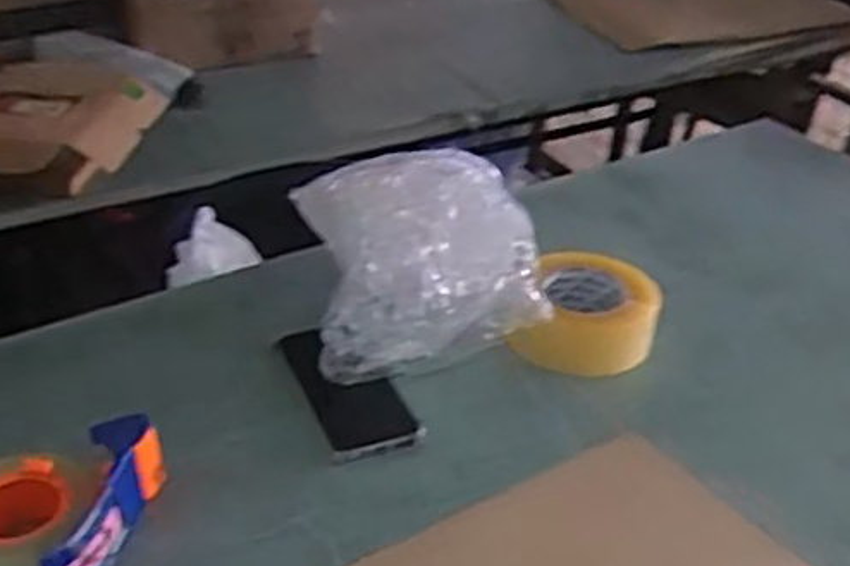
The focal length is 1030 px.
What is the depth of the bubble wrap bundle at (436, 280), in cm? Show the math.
Edge pixels: (320, 340), (548, 301)
True span ≈ 21.9 cm
Span in the image = √((548 - 320)² + (340 - 301)²) = 231 px
Distance = focal length × true span / span in the image = 1030 × 21.9 / 231 = 97.6 cm
